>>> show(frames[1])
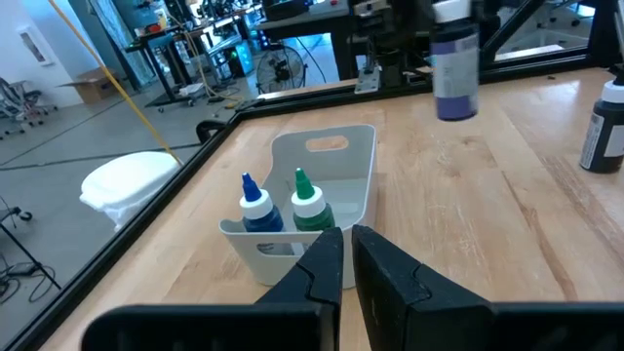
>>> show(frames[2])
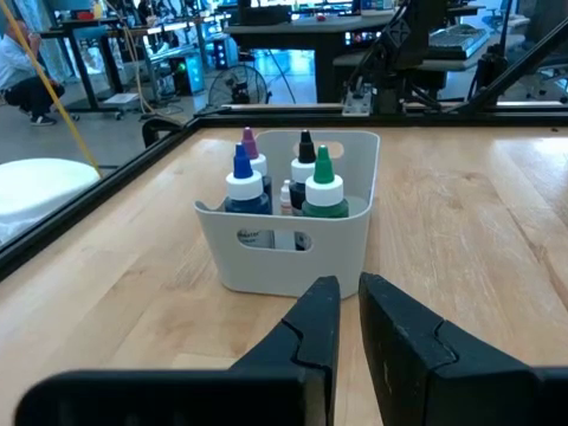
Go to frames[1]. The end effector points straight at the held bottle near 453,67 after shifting 0.104 m to the right and 0.054 m up.
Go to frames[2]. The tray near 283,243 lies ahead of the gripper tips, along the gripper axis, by 0.189 m.
